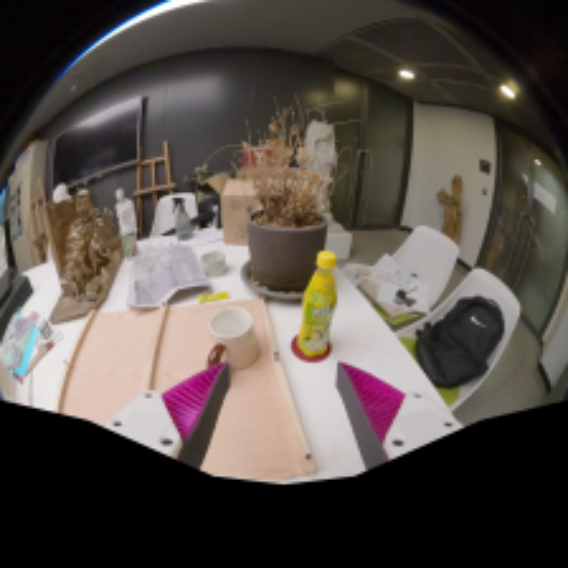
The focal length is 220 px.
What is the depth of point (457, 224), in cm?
242.1
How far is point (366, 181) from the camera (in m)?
3.045
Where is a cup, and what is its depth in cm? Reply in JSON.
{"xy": [232, 328], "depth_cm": 45.9}
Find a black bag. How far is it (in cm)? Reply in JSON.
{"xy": [452, 351], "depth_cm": 66.4}
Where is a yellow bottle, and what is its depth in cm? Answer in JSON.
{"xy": [320, 297], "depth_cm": 37.5}
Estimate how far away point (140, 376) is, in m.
0.366
